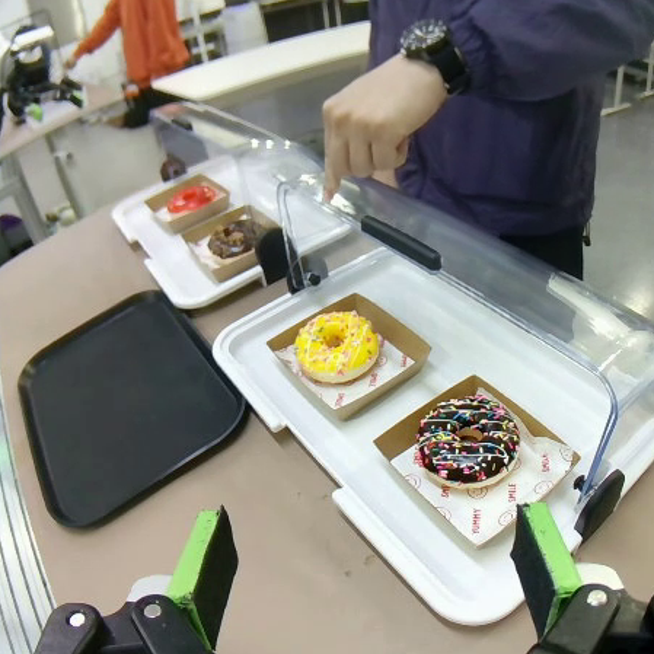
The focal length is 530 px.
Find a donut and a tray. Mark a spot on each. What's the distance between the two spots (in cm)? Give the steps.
Donut: at (469, 436), depth ≈ 46.0 cm
Tray: at (125, 399), depth ≈ 57.6 cm
Difference across the image ≈ 39.7 cm
Depth difference = 57.6 - 46.0 = 11.6 cm
Total distance = √(difference across the image² + depth difference²) = √(39.7² + 11.6²) = 41.4 cm
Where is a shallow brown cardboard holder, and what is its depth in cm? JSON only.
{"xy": [382, 319], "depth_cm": 60.6}
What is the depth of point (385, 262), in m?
0.716
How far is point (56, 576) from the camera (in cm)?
40.7
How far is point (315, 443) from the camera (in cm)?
50.8
